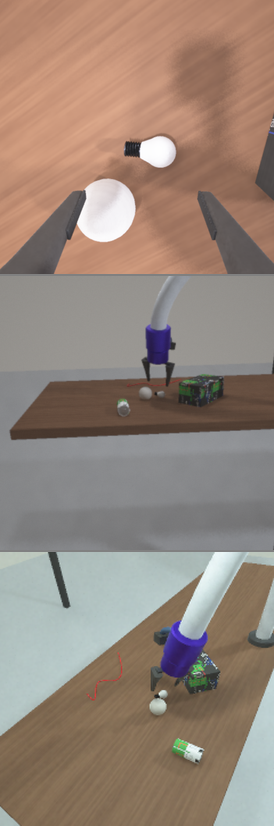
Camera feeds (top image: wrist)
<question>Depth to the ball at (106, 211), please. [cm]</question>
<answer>Its depth is about 12.9 cm.</answer>
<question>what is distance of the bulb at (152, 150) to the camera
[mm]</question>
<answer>Looks like 136 mm.</answer>
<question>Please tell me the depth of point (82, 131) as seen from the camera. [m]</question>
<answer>I'd estimate 0.166 m.</answer>
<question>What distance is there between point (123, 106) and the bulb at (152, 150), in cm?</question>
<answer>approx 4.5 cm</answer>
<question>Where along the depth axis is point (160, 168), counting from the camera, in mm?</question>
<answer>Around 159 mm.</answer>
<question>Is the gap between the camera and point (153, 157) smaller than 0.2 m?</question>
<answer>Yep</answer>
